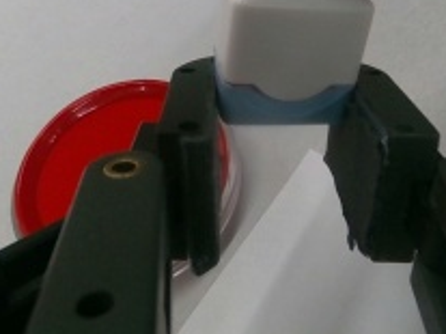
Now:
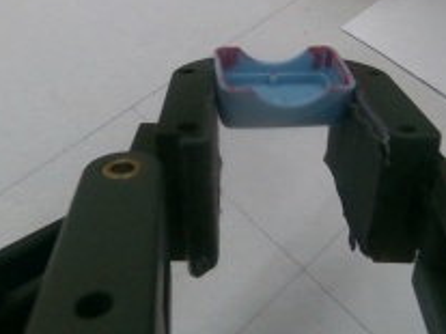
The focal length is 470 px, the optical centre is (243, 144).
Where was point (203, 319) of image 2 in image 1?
out of view
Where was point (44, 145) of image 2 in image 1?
out of view
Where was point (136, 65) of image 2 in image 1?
out of view
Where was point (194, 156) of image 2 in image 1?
on the gripper
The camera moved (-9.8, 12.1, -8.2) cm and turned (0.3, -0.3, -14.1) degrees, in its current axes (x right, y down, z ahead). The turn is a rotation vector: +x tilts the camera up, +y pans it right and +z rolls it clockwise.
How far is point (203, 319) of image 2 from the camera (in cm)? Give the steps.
Match in image 1: out of view, so can't triangulate
Depth ≈ 13.8 cm
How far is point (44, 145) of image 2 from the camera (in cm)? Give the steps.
Match in image 1: out of view, so can't triangulate
Depth ≈ 17.7 cm
